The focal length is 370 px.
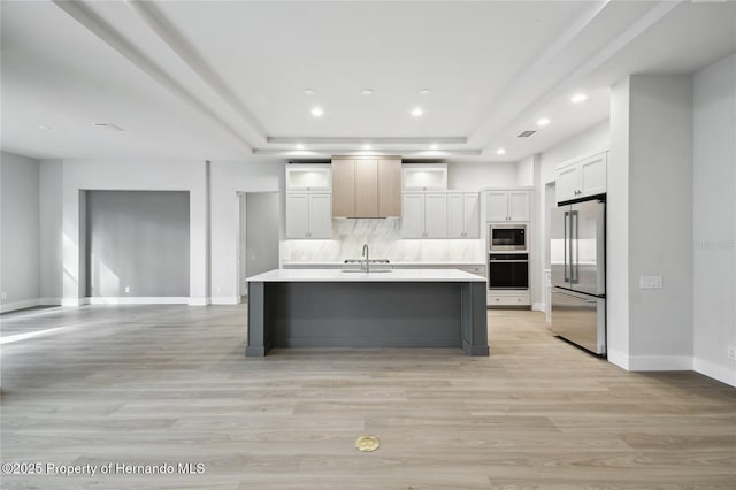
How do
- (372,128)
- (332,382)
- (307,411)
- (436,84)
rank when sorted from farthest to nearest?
(372,128), (436,84), (332,382), (307,411)

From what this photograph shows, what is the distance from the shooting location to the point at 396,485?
1.90m

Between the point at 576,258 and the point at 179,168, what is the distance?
721cm

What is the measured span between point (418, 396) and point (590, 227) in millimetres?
2631

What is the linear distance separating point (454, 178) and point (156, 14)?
5.86 metres

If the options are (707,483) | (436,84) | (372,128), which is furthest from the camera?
(372,128)

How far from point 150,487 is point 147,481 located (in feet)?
0.19

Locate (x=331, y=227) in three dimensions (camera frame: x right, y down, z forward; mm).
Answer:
(-703, -346, 7227)

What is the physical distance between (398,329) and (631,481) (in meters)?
2.68

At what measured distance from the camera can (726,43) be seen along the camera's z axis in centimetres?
302

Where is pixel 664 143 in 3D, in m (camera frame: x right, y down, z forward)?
(2.84, -0.98, 3.57)

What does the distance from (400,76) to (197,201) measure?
17.0ft

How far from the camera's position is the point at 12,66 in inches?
137

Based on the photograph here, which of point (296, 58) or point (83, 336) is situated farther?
point (83, 336)

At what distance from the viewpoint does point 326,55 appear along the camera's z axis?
11.8 ft

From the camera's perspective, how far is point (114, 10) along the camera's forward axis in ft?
9.03

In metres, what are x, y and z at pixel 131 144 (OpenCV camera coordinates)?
(-3.97, -1.69, 6.26)

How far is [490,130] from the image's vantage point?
18.8 ft

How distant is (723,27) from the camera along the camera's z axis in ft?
9.14

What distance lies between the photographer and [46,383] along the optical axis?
329 centimetres

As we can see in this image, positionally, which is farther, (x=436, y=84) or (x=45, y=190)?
(x=45, y=190)

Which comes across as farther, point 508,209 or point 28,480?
point 508,209

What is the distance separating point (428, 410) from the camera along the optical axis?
9.00 feet
